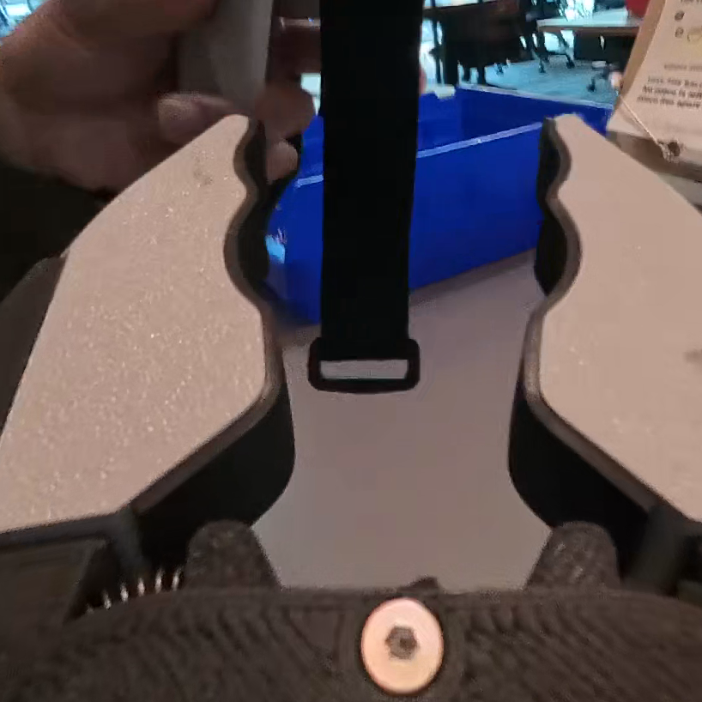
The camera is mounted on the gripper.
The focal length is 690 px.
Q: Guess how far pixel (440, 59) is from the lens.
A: 142.7 in
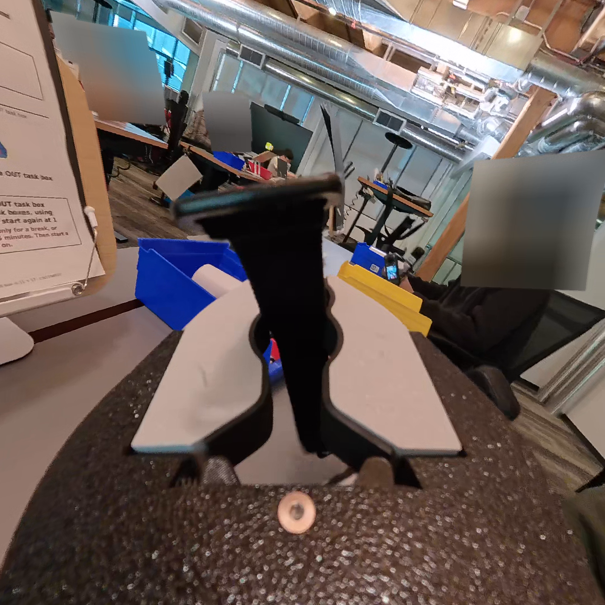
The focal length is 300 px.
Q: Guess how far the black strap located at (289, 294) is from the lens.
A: 3.6 in
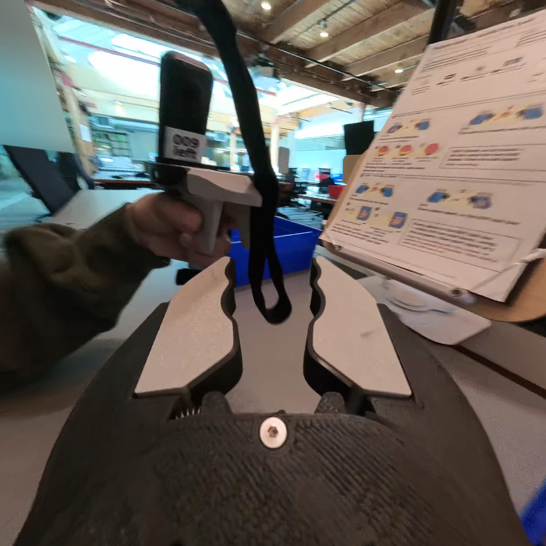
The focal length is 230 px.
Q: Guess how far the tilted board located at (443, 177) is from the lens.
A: 13.7 in
